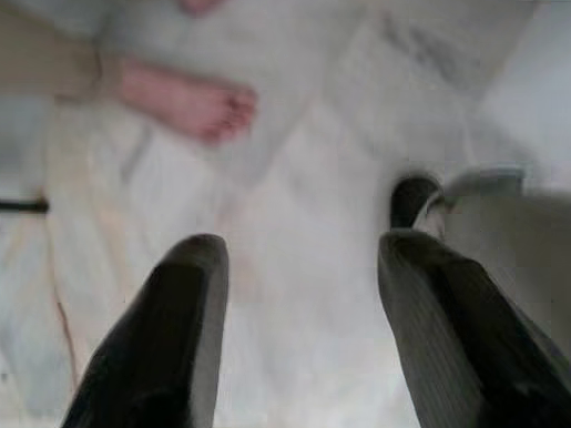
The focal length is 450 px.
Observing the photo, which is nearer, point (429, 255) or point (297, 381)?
point (429, 255)

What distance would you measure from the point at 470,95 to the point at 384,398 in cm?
43.0

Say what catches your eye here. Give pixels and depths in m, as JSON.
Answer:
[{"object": "marble floor", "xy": [289, 125], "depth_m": 0.653}]

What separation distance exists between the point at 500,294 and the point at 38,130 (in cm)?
84.6

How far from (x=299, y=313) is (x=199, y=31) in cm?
45.3

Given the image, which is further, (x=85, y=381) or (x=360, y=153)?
(x=360, y=153)

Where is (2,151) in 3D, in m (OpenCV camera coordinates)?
(-0.505, -0.112, 0.780)

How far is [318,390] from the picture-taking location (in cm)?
64.0

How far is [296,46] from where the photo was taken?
2.138 ft

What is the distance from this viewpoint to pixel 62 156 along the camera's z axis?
73.9 cm

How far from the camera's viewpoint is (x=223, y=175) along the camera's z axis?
26.40 inches

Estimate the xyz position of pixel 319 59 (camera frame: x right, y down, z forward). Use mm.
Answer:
(49, -222, 645)

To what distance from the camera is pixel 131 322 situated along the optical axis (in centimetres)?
6.5

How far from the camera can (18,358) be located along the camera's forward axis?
0.748m

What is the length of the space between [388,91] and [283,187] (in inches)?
7.85

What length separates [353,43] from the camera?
637mm

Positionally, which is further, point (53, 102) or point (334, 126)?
point (53, 102)

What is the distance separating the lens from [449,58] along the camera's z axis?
615 millimetres
